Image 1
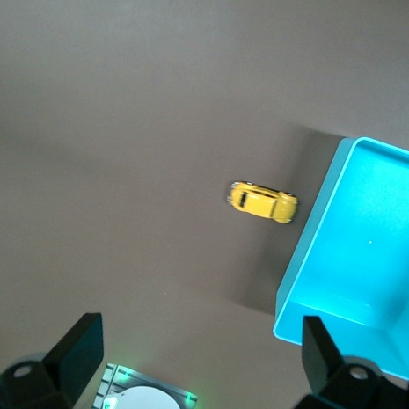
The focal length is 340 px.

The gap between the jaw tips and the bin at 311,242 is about 31.2cm.
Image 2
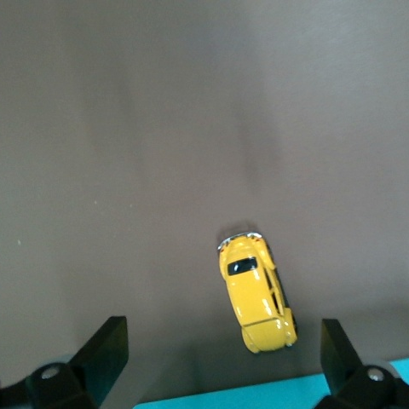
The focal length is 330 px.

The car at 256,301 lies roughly 11.3cm from the fingertips.
